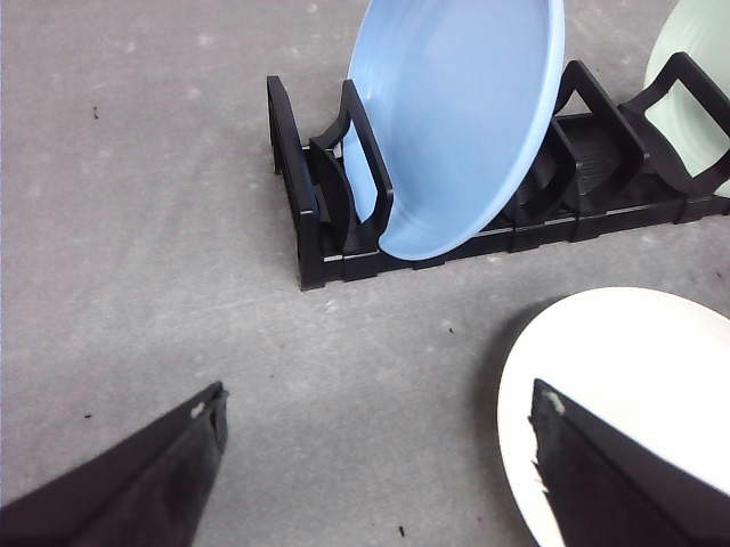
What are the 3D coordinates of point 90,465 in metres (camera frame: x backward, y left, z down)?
(-0.086, 0.048, 0.032)

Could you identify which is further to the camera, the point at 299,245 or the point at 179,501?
the point at 299,245

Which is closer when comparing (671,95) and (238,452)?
(238,452)

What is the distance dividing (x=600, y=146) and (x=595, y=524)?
34.5 centimetres

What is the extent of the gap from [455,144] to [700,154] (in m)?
0.235

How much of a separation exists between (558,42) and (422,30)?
0.133m

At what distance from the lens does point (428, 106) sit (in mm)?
339

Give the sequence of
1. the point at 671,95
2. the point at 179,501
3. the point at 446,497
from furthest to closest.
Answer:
the point at 671,95 → the point at 446,497 → the point at 179,501

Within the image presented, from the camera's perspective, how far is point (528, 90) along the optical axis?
0.251m

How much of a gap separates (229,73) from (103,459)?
43.9 centimetres

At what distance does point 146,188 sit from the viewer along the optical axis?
0.382 m

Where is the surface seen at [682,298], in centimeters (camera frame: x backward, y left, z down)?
(-37.9, -22.0, 1.8)

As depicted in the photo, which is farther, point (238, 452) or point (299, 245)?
point (299, 245)

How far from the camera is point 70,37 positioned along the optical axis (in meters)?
0.468

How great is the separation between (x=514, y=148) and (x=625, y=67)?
14.16 inches

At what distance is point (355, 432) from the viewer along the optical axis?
0.300m

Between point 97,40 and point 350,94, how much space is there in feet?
0.912

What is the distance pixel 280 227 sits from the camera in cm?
37.6

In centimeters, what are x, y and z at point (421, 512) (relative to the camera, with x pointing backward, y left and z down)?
(-28.1, -2.2, 13.0)

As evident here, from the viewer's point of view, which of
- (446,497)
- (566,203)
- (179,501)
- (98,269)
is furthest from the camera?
(566,203)

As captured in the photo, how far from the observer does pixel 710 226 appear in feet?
1.383

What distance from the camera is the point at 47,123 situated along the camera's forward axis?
0.407 m

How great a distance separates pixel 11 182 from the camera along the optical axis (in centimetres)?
37.2
